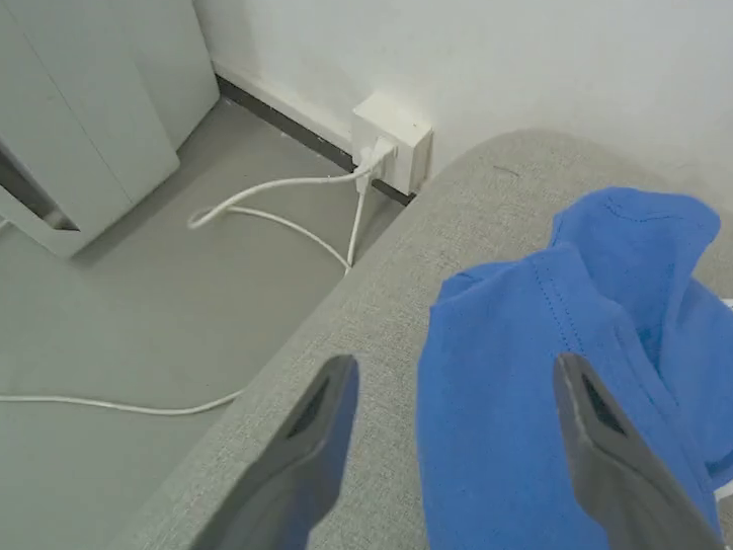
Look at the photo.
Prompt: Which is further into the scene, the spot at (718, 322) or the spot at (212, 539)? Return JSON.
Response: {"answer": "spot at (718, 322)"}

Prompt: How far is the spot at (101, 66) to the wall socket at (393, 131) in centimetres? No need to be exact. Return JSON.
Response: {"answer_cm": 32}

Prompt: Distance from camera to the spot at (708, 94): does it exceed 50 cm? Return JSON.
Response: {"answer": false}

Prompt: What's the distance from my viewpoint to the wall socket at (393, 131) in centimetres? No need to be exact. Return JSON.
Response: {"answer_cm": 65}

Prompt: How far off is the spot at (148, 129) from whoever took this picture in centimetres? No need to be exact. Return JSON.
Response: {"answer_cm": 71}

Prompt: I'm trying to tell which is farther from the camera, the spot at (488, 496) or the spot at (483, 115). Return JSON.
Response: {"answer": "spot at (483, 115)"}

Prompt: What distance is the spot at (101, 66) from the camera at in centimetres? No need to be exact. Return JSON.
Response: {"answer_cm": 60}

